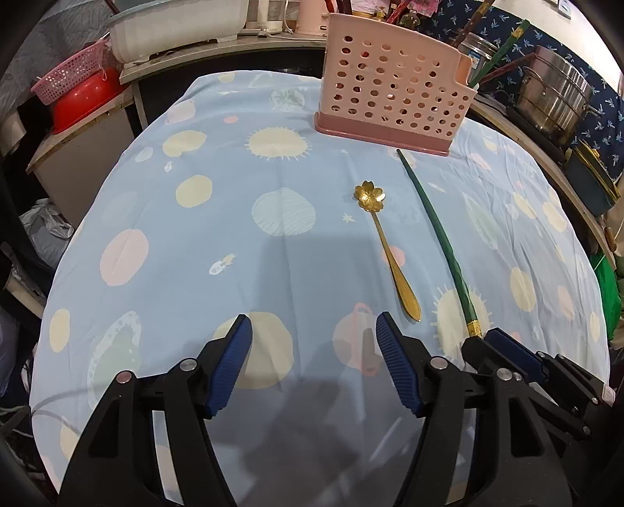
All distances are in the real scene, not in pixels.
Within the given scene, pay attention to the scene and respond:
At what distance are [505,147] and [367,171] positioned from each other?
1.205 ft

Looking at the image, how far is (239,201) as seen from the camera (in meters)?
0.181

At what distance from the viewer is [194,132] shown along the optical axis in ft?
0.768

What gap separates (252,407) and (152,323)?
0.077 metres

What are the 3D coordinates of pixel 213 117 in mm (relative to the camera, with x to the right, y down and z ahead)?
(-129, -178, 259)

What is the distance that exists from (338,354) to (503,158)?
439mm

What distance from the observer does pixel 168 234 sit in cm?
15.5

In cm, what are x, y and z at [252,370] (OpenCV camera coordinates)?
(-3.2, 6.3, 11.5)

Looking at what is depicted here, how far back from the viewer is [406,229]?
185 millimetres

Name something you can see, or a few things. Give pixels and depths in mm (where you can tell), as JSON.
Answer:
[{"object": "pink basket", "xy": [70, 78]}, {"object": "red bowl", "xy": [86, 101]}, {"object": "green chopstick", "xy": [437, 226], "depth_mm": 190}, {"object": "pink perforated utensil holder", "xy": [390, 90], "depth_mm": 205}, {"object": "gold spoon", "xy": [384, 242], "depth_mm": 175}, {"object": "blue patterned cloth", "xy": [218, 242], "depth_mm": 158}]

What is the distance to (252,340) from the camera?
0.124 metres

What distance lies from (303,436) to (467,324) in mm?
132

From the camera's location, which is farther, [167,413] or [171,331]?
[171,331]

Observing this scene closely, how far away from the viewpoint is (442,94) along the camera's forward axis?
0.199 meters

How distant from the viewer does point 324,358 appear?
0.124 meters

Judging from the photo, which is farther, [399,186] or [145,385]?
[399,186]

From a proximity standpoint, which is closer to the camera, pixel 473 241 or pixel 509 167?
pixel 473 241

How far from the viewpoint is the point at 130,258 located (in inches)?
5.41
